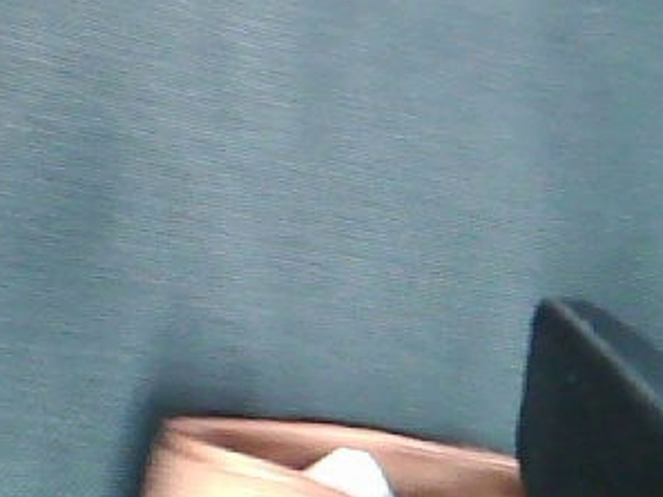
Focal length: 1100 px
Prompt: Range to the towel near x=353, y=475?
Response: 32.7 cm, roughly.

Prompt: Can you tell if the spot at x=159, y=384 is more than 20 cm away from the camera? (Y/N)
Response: Y

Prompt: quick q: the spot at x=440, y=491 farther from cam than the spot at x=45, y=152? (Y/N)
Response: Y

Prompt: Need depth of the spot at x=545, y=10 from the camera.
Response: It's about 40.9 cm away.

